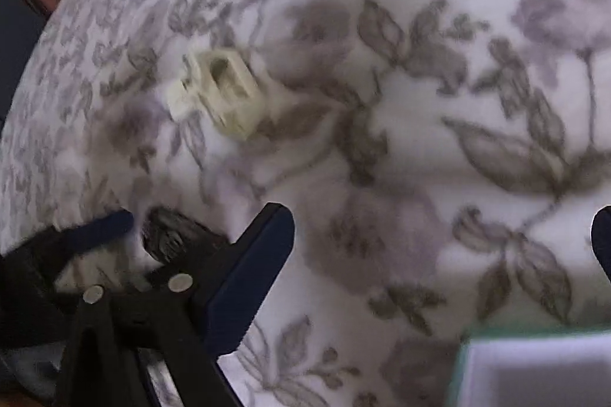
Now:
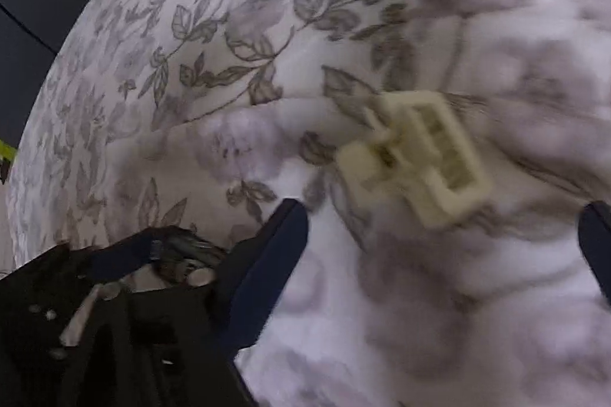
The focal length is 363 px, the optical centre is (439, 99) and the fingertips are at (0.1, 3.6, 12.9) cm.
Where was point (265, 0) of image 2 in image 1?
[150, 23]
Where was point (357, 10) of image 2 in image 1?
[205, 14]
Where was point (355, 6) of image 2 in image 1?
[205, 11]
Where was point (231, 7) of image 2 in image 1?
[131, 35]
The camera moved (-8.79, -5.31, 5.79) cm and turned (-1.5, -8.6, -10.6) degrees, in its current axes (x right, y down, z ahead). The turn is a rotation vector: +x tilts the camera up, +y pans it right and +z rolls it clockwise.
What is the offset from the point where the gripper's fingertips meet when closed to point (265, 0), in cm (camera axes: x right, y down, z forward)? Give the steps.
In image 1: (150, 23)
Lens distortion: too large to triangulate
Depth by eye ≈ 23.8 cm
Right of the camera ≈ -12.9 cm
Down from the camera ≈ -7.4 cm
From the fingertips = (right, down, depth) − fingertips = (-12.9, -7.4, 23.8) − (0.1, 3.6, 12.9) = (-13.0, -11.0, 10.9) cm
Between the fingers? no
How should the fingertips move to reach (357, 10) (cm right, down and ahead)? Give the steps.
In image 1: (205, 14)
Lens distortion: too large to triangulate
Depth by eye ≈ 21.1 cm
Right of the camera ≈ -5.0 cm
Down from the camera ≈ -5.4 cm
From the fingertips = (right, down, depth) − fingertips = (-5.0, -5.4, 21.1) − (0.1, 3.6, 12.9) = (-5.1, -9.0, 8.2) cm
Between the fingers? no
